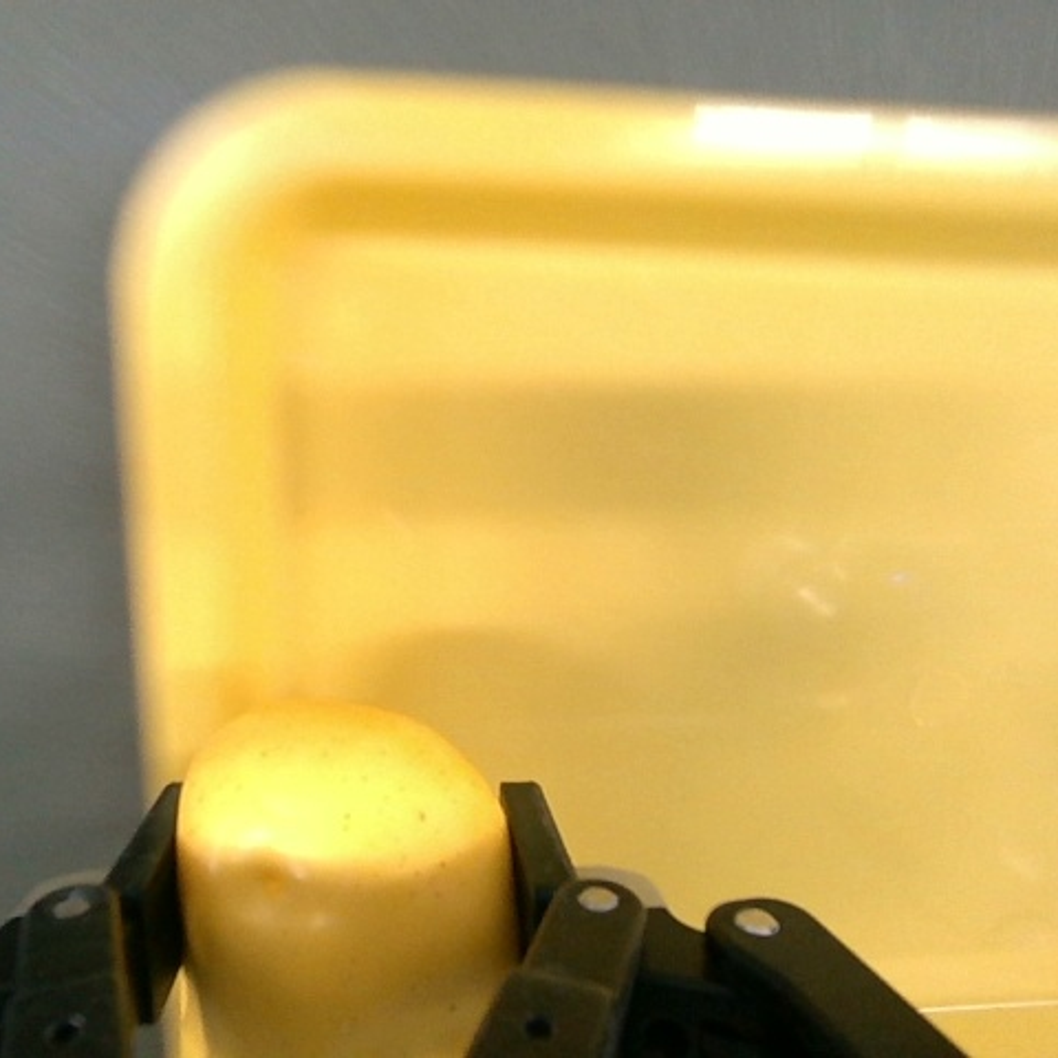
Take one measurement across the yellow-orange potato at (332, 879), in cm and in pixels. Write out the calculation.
Real size ≈ 5.1 cm
Edge pixels: (179, 879), (512, 879)
Size in the image = 512 - 179 = 333 px
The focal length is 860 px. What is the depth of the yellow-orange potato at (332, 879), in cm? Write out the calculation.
Distance from the camera = focal length × real size / size in the image = 860 × 5.1 / 333 = 13.2 cm
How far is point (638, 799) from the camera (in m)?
0.219
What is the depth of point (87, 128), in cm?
16.4
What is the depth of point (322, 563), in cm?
19.0
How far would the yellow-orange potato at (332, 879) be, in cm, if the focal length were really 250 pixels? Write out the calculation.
Distance from the camera = focal length × real size / size in the image = 250 × 5.1 / 333 = 3.8 cm
